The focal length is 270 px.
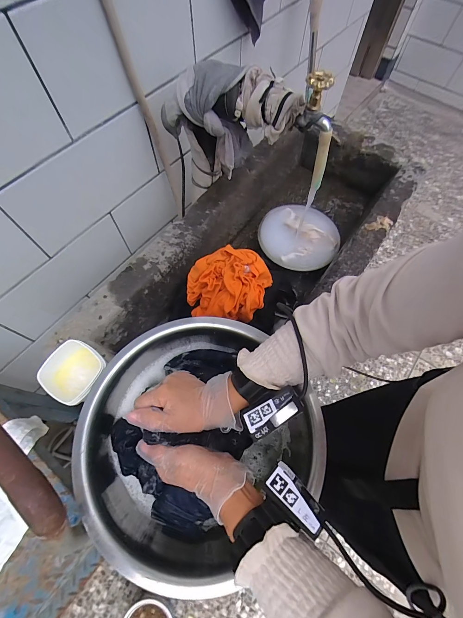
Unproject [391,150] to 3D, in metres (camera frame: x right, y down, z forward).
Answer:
(0.528, -0.523, 0.905)

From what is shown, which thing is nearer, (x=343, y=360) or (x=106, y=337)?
(x=343, y=360)

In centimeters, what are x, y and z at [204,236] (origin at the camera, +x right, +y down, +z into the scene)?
(-7.6, -20.1, 76.5)

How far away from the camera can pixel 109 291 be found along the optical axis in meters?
0.65

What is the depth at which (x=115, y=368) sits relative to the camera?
47.3cm

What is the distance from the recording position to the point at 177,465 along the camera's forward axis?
0.32 m

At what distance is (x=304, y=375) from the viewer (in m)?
0.33

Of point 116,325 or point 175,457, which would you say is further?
point 116,325

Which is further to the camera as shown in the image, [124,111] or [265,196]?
[265,196]

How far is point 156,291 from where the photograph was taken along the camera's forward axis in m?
0.71

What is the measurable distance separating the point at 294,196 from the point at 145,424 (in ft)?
3.12

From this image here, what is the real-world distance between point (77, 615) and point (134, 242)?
1280 millimetres

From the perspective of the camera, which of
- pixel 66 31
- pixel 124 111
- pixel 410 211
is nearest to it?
pixel 66 31

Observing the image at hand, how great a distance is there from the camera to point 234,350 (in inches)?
21.48

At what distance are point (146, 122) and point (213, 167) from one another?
0.20 m

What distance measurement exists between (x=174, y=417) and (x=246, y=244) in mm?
699

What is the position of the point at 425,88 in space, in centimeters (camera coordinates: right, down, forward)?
(135.2, -153.6, 191.4)

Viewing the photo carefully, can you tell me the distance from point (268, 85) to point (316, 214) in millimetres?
430

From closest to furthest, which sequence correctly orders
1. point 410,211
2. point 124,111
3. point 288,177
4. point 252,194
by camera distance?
point 124,111
point 252,194
point 288,177
point 410,211

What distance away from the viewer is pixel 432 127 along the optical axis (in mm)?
2022

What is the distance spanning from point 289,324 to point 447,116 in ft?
8.75

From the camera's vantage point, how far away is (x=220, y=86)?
1.727ft

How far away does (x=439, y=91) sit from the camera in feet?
6.30
